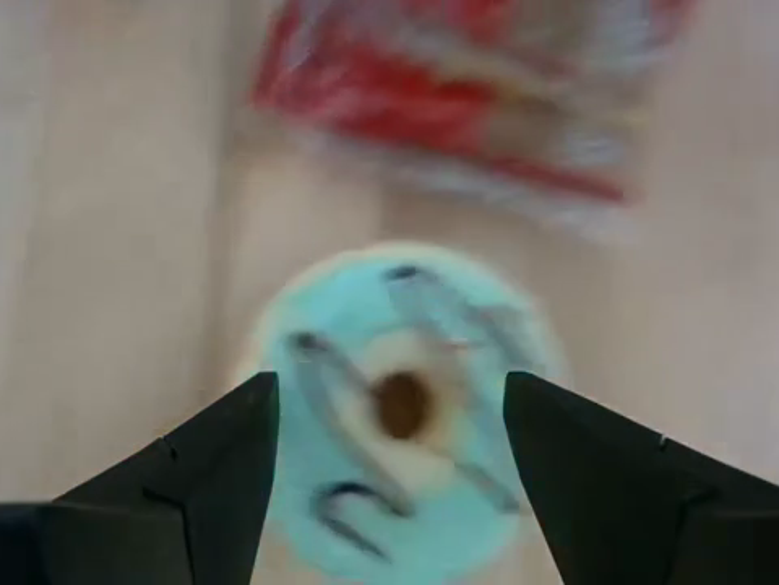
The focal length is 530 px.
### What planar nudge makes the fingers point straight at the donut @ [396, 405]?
0.003 metres to the right, 0.009 metres down

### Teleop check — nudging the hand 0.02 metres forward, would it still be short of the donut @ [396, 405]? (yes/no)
no

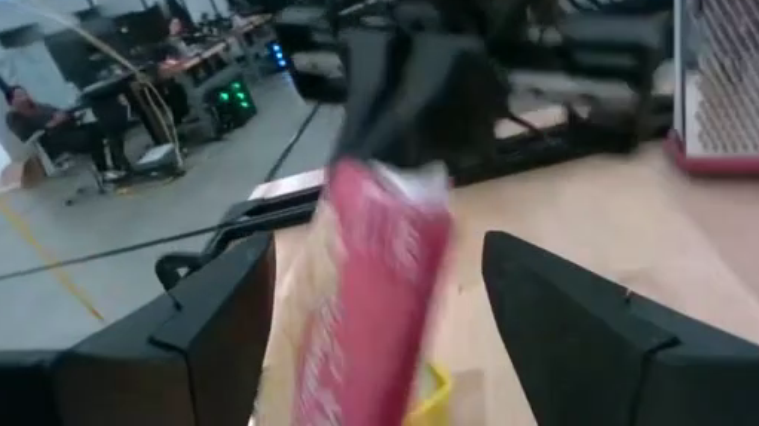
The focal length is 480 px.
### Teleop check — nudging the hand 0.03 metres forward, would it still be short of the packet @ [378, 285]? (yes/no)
no

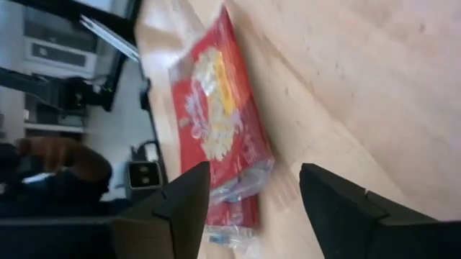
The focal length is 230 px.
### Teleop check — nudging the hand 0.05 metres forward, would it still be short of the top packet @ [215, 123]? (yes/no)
yes

